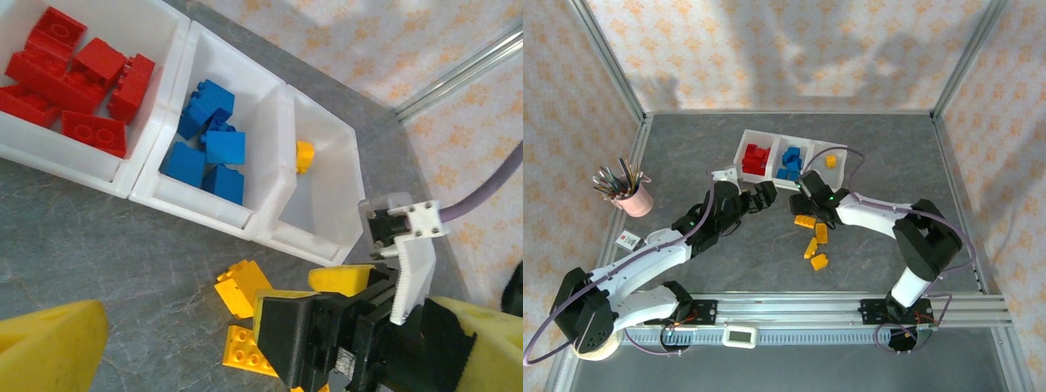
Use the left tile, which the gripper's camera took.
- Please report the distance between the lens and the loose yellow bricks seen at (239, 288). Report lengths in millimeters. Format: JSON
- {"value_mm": 276}
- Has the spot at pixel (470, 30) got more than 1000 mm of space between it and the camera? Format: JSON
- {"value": false}
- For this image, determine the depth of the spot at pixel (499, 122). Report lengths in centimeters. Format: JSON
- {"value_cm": 66}
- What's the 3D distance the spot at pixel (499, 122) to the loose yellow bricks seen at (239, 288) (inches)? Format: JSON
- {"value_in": 27}
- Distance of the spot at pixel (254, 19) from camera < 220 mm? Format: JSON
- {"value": false}
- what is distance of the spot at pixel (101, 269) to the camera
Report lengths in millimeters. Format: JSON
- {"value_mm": 245}
